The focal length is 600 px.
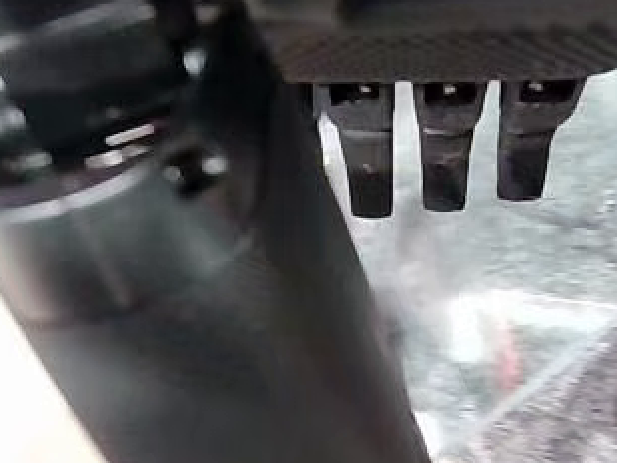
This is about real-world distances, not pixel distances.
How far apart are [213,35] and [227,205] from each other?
1.6 cm

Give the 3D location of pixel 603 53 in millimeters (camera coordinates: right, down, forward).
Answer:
(35, -21, 68)

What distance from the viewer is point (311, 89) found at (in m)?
0.122

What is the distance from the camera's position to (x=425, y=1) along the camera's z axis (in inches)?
2.22

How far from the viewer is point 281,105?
6.4cm

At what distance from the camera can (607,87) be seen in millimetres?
530

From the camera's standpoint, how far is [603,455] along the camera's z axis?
0.576 metres

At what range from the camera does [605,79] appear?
530 mm

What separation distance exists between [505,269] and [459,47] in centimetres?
59.6

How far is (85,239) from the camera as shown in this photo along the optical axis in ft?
0.186

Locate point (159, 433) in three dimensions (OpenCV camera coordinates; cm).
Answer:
(-1.6, 2.2, 6.9)

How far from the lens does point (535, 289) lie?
61.0 centimetres

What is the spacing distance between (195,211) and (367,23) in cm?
2.5

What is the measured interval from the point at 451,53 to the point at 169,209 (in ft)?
0.126

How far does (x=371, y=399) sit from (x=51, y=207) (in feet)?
0.141

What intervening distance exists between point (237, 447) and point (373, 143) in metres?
0.091

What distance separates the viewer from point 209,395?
6.6 centimetres

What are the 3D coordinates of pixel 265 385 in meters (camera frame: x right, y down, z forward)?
(-0.005, 0.017, 0.067)
